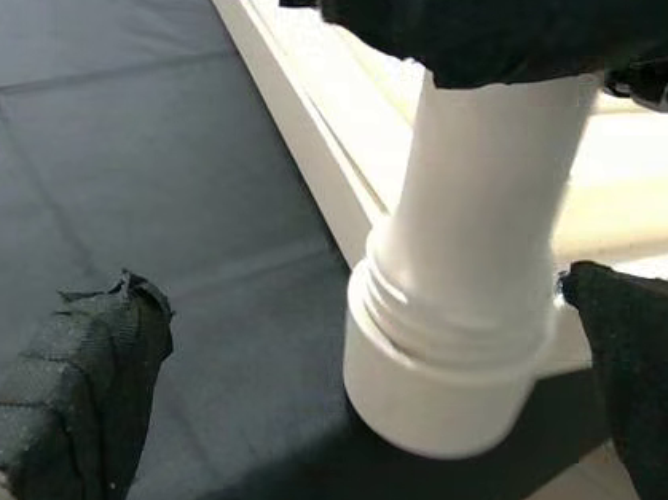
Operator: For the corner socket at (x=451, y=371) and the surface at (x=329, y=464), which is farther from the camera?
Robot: the surface at (x=329, y=464)
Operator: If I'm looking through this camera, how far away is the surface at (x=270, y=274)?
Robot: approximately 25.2 centimeters
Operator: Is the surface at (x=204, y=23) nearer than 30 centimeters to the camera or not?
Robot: no
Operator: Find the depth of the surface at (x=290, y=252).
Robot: approximately 26.3 centimeters
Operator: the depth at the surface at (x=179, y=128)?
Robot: approximately 33.4 centimeters
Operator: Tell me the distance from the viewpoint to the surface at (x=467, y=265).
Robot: approximately 15.6 centimeters
